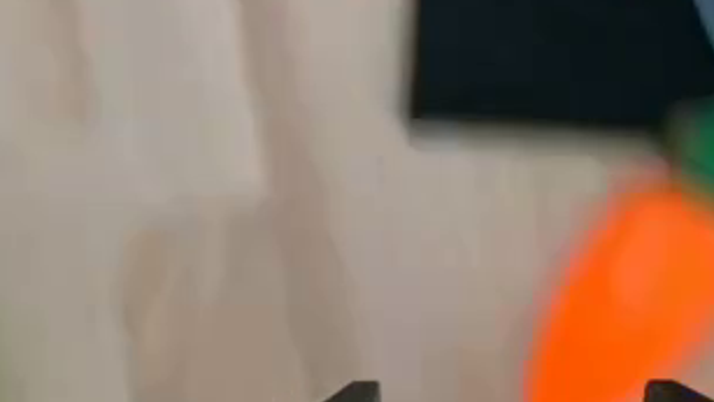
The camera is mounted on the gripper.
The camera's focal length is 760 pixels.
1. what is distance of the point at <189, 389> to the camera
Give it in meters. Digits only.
0.200
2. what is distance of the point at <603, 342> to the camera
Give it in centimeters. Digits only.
16.0
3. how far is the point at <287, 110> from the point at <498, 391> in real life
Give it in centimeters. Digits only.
10.1
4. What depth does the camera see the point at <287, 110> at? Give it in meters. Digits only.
0.227
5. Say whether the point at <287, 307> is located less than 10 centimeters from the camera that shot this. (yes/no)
no
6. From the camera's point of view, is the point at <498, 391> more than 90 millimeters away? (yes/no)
yes
